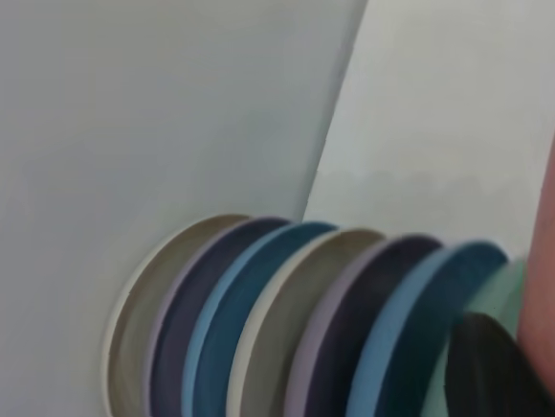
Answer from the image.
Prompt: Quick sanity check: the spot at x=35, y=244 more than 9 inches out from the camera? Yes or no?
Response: yes

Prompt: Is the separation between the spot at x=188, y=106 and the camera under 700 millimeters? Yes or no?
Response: yes

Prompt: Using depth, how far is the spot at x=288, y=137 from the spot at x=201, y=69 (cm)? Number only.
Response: 10.6

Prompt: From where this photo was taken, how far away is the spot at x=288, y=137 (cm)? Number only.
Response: 48.2

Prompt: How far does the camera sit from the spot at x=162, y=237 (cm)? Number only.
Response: 38.2

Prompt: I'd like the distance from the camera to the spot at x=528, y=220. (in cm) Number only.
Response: 44.6

